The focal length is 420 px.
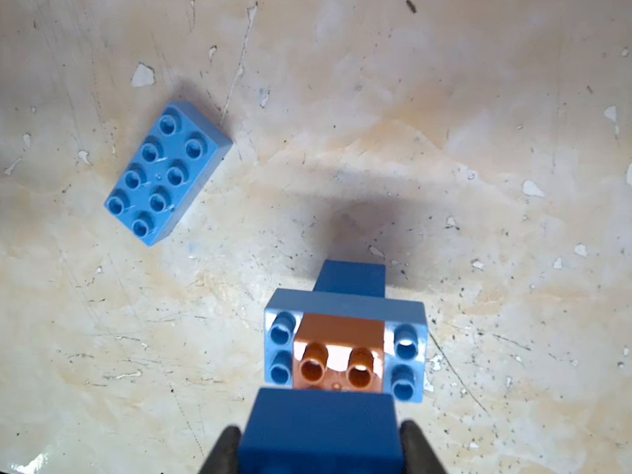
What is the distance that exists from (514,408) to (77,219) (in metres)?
0.26

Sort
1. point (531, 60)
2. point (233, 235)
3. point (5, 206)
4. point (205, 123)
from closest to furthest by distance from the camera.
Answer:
point (531, 60)
point (205, 123)
point (233, 235)
point (5, 206)

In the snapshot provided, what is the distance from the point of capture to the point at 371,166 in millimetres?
205

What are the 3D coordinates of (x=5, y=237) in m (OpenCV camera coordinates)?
(-0.187, -0.001, 0.253)

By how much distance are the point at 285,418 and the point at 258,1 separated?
17.6cm

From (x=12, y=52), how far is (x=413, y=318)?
0.797 feet

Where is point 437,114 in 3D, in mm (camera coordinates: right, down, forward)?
(57, -54, 193)

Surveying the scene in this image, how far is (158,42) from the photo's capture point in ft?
0.68

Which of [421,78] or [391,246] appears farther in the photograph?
[391,246]

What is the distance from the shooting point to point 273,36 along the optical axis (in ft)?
0.65

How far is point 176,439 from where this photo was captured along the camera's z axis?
10.55 inches

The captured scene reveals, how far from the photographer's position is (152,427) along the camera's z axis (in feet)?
0.88

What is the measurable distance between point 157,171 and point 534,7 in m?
0.18

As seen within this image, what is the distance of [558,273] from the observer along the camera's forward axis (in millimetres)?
202

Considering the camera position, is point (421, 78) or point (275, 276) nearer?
point (421, 78)

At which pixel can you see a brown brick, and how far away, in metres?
(338,360), 0.148 metres

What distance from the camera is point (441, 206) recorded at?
0.20 metres

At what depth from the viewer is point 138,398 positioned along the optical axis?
26.5cm

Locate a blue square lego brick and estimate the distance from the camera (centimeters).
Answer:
(318, 470), 8.1 centimeters
